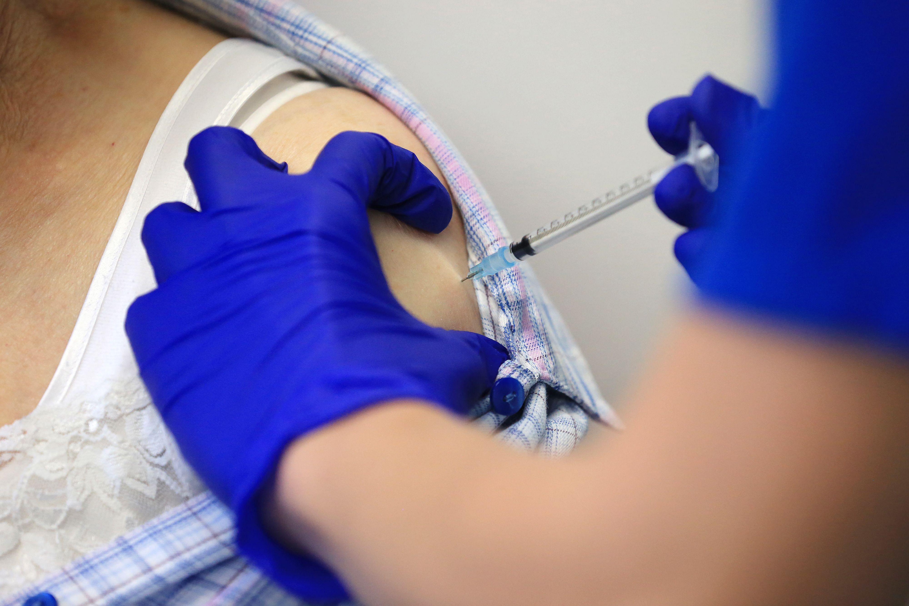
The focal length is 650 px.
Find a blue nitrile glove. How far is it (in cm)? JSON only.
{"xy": [290, 317], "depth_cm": 19.6}
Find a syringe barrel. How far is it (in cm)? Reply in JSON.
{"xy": [588, 214], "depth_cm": 26.7}
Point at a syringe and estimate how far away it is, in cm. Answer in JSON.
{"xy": [601, 207], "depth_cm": 26.3}
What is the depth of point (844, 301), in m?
0.135
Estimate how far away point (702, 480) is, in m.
0.142
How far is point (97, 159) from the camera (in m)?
0.297
